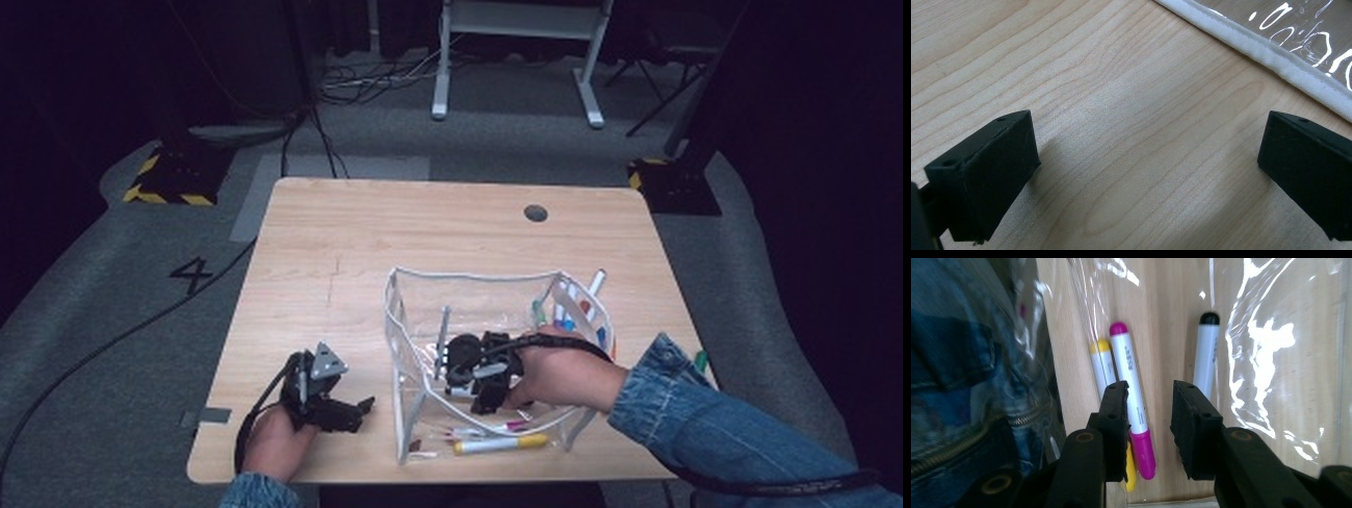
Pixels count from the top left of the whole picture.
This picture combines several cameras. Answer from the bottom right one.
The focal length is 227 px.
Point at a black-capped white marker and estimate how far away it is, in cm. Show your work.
Pixel: (1206, 356)
Opposite edges: (1195, 353), (1215, 356)
Size in pixels = sqrt((1215 - 1195)^2 + (356 - 353)^2) = 20 px
True size: about 1.4 cm
Depth = focal length * true size / size in pixels = 227 * 1.4 / 20 = 15.9 cm
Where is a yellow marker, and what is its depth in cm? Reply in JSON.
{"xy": [1100, 367], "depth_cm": 17.9}
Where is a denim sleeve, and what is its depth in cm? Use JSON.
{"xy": [958, 362], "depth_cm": 19.5}
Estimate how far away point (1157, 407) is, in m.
0.20
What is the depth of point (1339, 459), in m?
0.20
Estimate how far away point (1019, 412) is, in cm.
21.9
